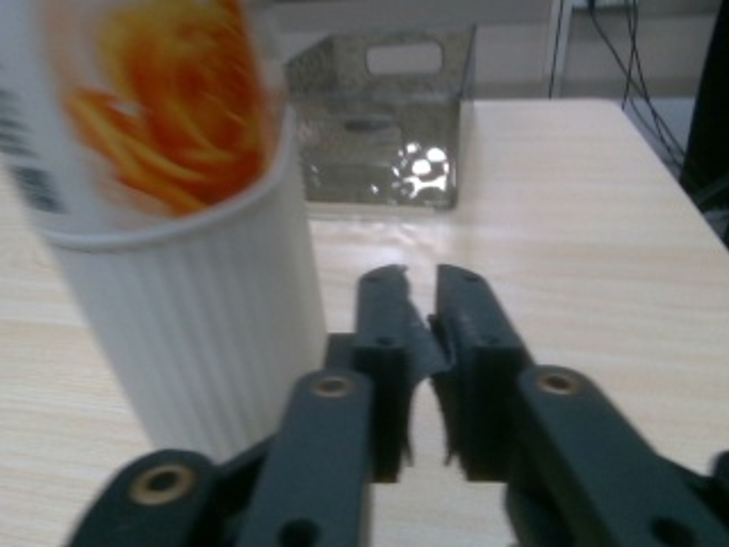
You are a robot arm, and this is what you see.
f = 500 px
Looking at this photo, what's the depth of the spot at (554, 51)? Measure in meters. 1.506 meters
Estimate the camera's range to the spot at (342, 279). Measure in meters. 0.285 meters
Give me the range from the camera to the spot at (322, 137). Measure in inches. 13.3 inches
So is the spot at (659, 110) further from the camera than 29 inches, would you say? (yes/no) yes
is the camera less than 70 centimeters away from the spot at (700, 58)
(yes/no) no
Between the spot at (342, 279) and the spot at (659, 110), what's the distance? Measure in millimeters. 1634 millimeters
